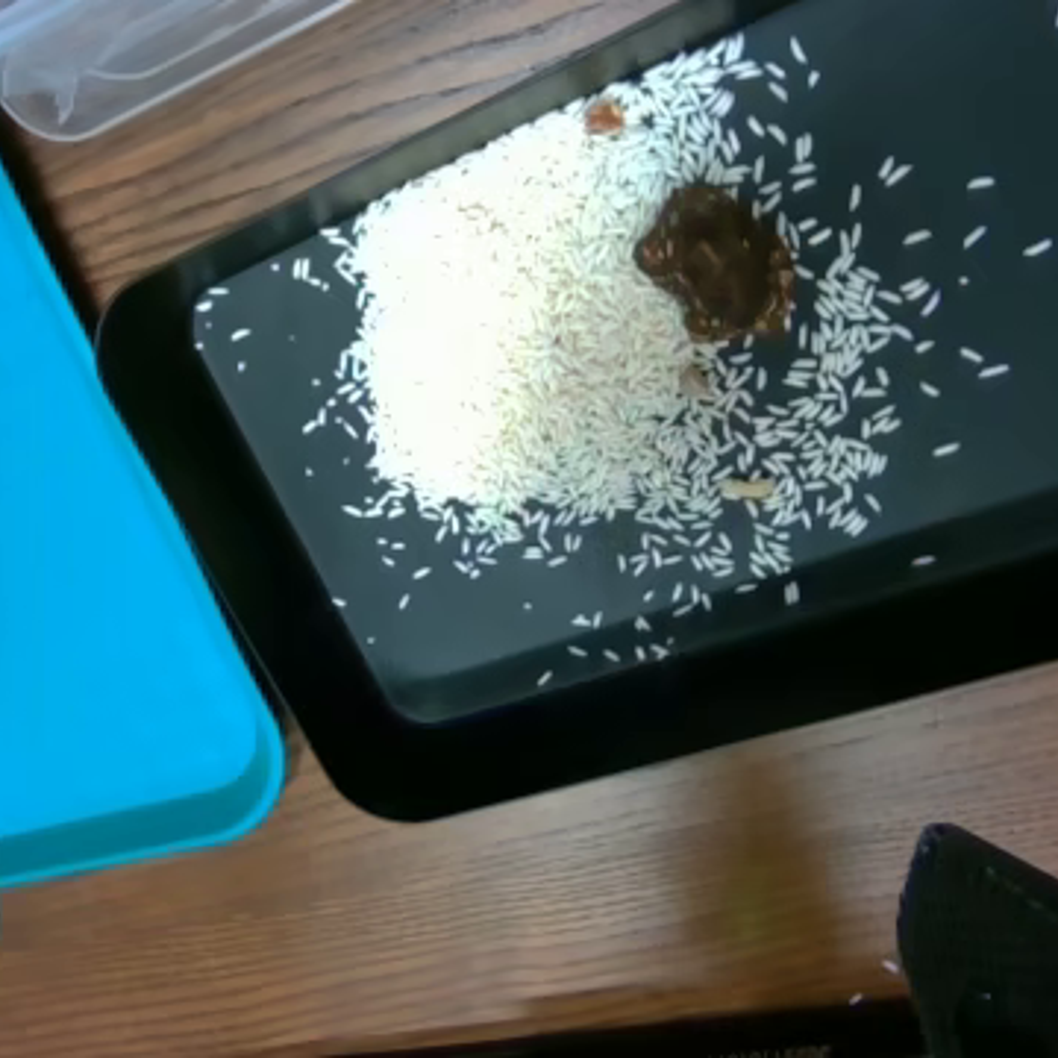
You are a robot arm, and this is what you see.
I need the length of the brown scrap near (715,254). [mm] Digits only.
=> 45
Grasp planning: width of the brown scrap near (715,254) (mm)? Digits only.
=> 28
